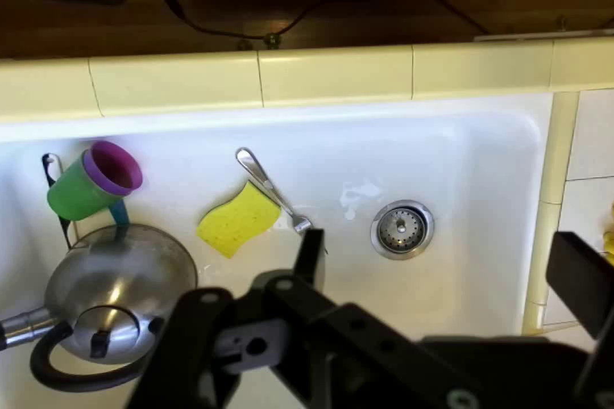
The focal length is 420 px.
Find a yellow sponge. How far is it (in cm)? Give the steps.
Position in the image: (244, 216)
Edges: (208, 244), (267, 197)
Apparent size = √((267 - 208)² + (244 - 197)²) = 75 px
Actual size ≈ 11.7 cm
Depth = focal length · actual size / apparent size = 420 · 11.7 / 75 = 65.5 cm
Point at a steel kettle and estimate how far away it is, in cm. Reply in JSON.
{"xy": [123, 276], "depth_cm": 56.6}
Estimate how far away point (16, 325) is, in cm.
51.0
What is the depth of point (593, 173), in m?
0.591
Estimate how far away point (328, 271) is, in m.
0.715
